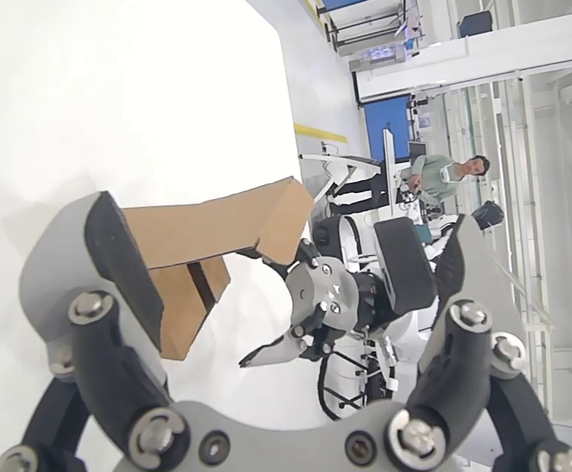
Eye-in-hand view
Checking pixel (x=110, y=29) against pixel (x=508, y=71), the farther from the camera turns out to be pixel (x=508, y=71).
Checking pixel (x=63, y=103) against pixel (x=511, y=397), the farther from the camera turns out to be pixel (x=63, y=103).
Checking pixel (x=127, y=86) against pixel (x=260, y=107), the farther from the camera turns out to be pixel (x=260, y=107).
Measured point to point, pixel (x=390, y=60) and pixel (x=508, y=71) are 1.685 metres apart.
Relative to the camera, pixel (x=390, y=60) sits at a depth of 5.215 metres.
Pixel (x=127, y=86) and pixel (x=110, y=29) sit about 0.052 metres from each other.
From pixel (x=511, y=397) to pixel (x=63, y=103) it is 0.317 metres.
